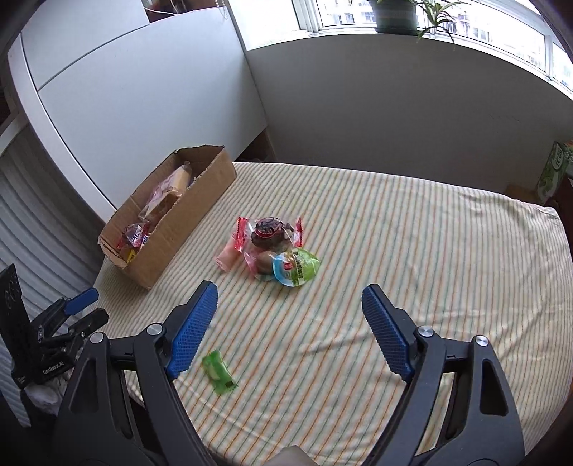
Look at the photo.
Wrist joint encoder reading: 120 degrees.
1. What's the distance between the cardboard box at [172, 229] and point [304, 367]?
240 millimeters
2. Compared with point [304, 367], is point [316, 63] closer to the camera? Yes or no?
No
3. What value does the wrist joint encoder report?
120 degrees
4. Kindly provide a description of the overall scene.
A black gripper with blue pads is positioned above a table covered with a striped, pale cloth. Several small, colourful packets lie on the cloth, and an open cardboard box holding further packages stands to the left. Part of another black and blue robotic device is visible at the left edge, while a grey panel and windows are seen in the background.
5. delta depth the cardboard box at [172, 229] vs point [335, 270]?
52 millimeters
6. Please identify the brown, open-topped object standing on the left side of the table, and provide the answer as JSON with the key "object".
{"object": "cardboard box"}
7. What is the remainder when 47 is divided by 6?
The remainder is 5.
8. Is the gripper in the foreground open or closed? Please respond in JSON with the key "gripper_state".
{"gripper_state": "open"}
